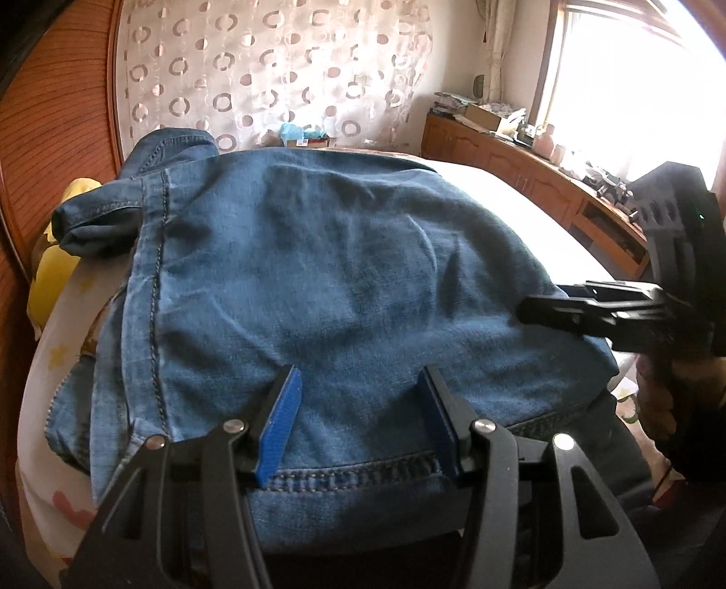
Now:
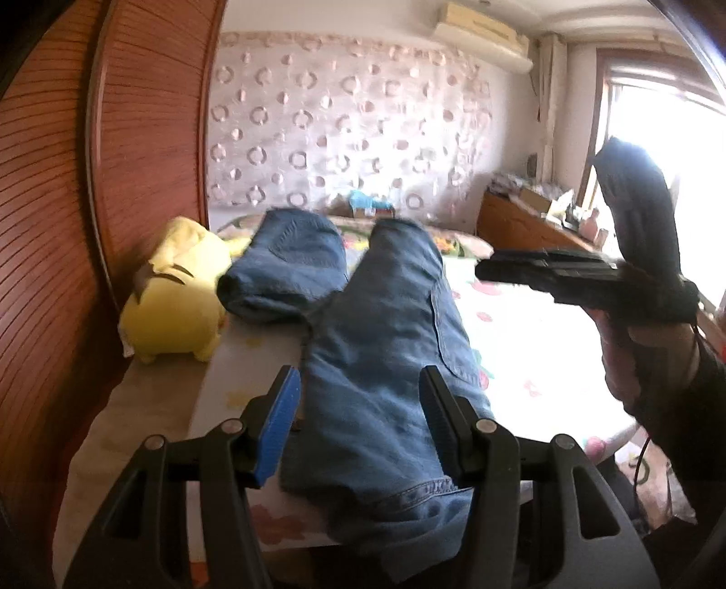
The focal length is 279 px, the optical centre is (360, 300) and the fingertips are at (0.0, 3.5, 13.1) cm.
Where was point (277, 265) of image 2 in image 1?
[111, 186]
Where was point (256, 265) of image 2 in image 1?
[90, 192]
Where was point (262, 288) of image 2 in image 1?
[90, 215]
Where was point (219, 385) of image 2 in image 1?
[48, 342]
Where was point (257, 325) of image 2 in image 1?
[96, 264]
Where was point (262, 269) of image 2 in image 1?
[93, 193]
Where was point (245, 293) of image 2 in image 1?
[72, 226]
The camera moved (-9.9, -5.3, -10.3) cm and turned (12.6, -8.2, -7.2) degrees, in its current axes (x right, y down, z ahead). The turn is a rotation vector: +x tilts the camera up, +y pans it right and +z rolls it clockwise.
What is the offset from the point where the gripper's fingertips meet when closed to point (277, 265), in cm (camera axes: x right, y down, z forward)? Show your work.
In image 1: (111, 186)
Lens distortion: too large to triangulate
Depth ≈ 32.9 cm
Right of the camera ≈ -10.2 cm
Down from the camera ≈ -4.4 cm
From the fingertips = (right, down, depth) − fingertips = (-10.2, -4.4, 32.9) − (0.0, 3.5, 13.1) = (-10.2, -7.9, 19.8) cm
Between the fingers? no
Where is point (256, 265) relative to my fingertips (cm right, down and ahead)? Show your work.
In image 1: (90, 192)
Lens distortion: too large to triangulate
Depth ≈ 31.7 cm
Right of the camera ≈ -12.5 cm
Down from the camera ≈ -4.3 cm
From the fingertips = (right, down, depth) − fingertips = (-12.5, -4.3, 31.7) − (0.0, 3.5, 13.1) = (-12.5, -7.8, 18.6) cm
Between the fingers? no
